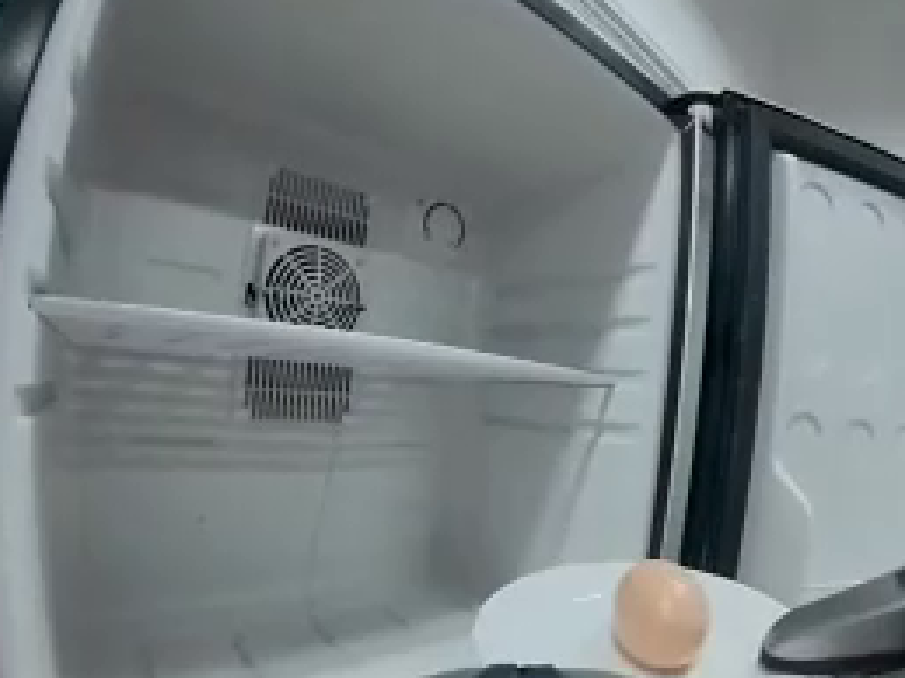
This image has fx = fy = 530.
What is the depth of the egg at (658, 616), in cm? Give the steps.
Actual size: about 4.4 cm
Opposite edges: (613, 616), (711, 616)
Size in pixels = 711 - 613 = 98 px
Depth = focal length * actual size / size in pixels = 530 * 4.4 / 98 = 23.8 cm
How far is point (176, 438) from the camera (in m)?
0.34
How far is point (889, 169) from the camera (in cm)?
36.3
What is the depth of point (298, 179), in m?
0.39
